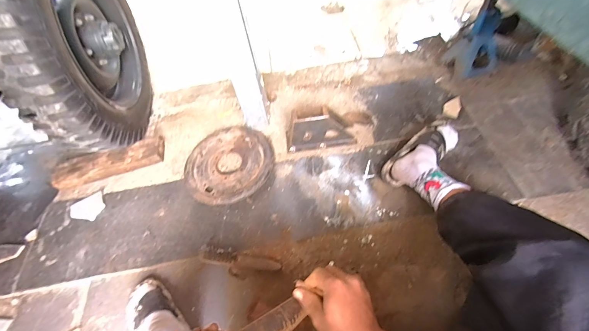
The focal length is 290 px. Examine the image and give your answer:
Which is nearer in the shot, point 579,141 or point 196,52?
point 579,141

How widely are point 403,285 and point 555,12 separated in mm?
468

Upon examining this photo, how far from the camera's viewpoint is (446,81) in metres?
1.082

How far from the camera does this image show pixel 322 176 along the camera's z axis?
3.004 feet

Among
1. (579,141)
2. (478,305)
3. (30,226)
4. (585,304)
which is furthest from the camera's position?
(30,226)

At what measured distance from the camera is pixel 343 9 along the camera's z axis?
140.4cm

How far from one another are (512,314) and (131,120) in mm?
1069

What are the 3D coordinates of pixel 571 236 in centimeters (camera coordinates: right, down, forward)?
(43.9, 11.2, 43.2)

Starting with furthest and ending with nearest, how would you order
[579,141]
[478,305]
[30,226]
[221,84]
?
[221,84] > [30,226] > [579,141] > [478,305]

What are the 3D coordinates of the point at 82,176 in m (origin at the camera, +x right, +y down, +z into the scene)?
(-0.694, 0.037, 0.983)

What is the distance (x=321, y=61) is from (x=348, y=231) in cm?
74.8

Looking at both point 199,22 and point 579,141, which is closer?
point 579,141

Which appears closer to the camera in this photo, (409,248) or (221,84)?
(409,248)

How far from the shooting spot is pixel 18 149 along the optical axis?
1104mm

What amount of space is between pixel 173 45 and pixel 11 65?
69.2cm

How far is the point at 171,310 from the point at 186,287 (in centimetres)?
6.6

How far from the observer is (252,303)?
72.8cm

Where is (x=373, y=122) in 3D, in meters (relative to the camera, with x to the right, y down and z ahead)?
(0.283, -0.154, 1.013)

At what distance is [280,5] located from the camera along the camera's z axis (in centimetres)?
144.4

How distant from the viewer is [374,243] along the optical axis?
77.6 cm

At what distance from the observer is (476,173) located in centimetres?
83.6

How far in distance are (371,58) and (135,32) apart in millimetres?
903

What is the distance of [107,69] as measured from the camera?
3.009 ft
